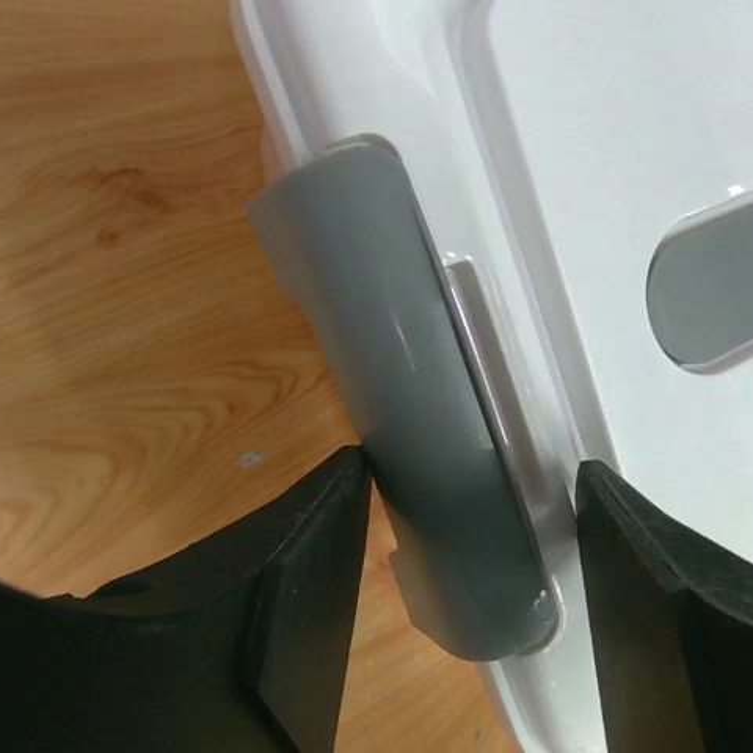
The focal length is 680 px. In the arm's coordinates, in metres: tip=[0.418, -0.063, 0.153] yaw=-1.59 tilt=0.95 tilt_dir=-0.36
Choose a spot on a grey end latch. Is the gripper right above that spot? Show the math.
Grey end latch: pixel (413, 392)
Spot straight below the gripper: (473, 467)
Error right in the picture ~ -0.020 m
Error up in the picture ~ 0.017 m
Picture right, in the arm's axes = (cos(yaw), sin(yaw)) = (cos(-1.59), sin(-1.59)) = (-0.019, -1.000)
Picture up, in the arm's axes = (-sin(yaw), cos(yaw)) = (1.000, -0.019)
Move = error right * picture right + error up * picture up = -0.020 * (-0.019, -1.000) + 0.017 * (1.000, -0.019) = (0.017, 0.020) m
Target = tip + move = (0.418, -0.063) + (0.017, 0.020) = (0.435, -0.043) m
Length of the move = sqrt(0.017**2 + 0.020**2) = 0.026 m
Lined up (within 0.02 m)? 0.026 >= 0.02, so no
